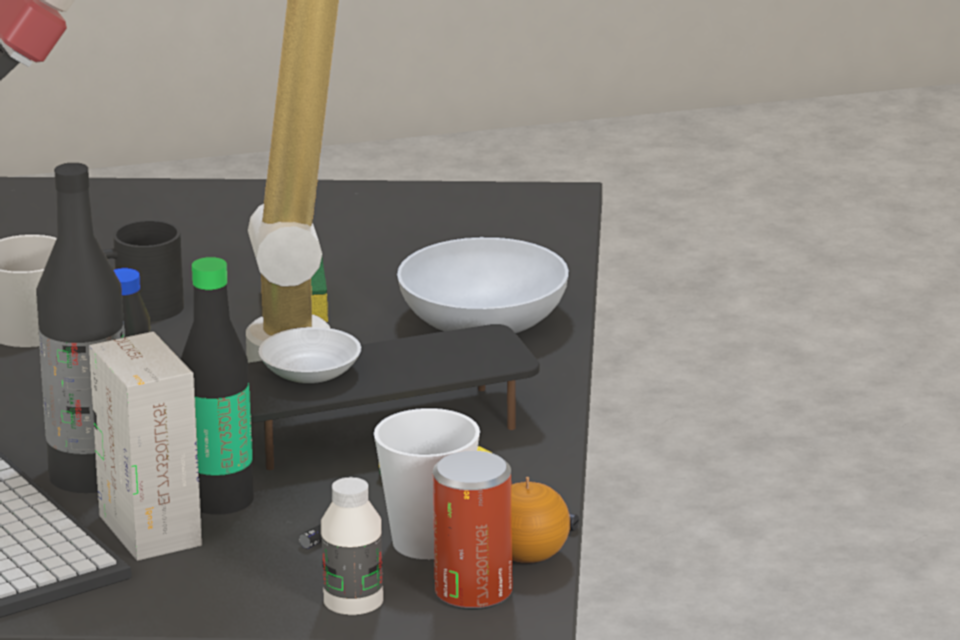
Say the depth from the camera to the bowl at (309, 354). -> Approx. 11.7 feet.
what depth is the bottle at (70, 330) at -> Approx. 11.1 feet.
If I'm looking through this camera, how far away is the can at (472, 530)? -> Approx. 10.6 feet.
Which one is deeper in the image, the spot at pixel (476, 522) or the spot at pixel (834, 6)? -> The spot at pixel (834, 6).
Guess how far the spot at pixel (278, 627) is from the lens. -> Approx. 10.6 feet.
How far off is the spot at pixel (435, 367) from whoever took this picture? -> Approx. 11.6 feet.
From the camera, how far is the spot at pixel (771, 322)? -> Approx. 18.1 feet.
